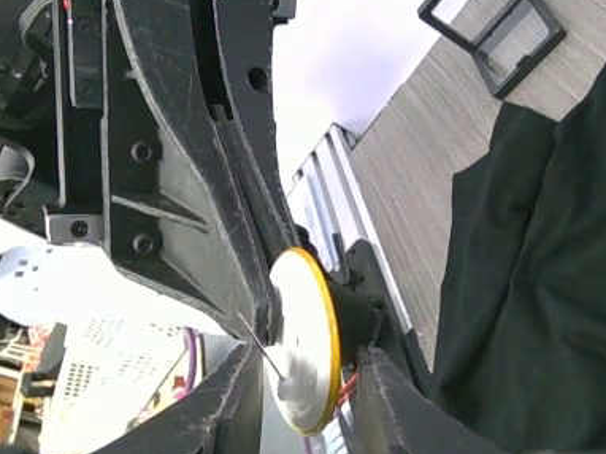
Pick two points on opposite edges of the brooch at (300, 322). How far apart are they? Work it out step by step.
True size ≈ 4.4 cm
Edge pixels: (297, 248), (306, 435)
Apparent size = √((306 - 297)² + (435 - 248)²) = 187 px
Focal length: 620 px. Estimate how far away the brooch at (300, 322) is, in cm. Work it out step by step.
Depth = focal length × true size / apparent size = 620 × 4.4 / 187 = 14.6 cm
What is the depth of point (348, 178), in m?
0.66
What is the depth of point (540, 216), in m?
0.41
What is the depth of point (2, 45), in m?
0.23
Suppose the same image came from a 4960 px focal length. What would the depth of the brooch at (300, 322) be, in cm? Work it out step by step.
Depth = focal length × true size / apparent size = 4960 × 4.4 / 187 = 116.7 cm
